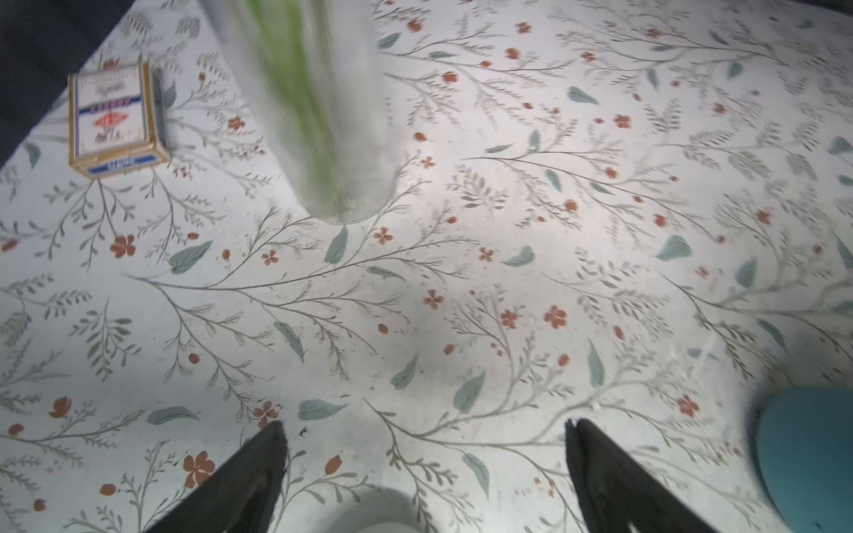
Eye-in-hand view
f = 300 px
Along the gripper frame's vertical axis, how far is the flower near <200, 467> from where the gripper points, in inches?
3.9 in down
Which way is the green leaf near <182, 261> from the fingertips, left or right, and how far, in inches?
7.1 in to the left
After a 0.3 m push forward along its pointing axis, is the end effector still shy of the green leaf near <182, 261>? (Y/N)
N
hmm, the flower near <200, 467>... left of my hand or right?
Left
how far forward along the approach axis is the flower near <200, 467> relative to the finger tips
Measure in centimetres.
5.4 cm
